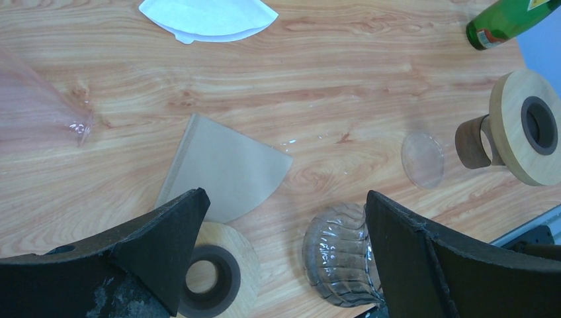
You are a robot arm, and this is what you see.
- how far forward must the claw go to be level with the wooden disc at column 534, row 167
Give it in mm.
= 83
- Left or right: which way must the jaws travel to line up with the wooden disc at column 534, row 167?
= right
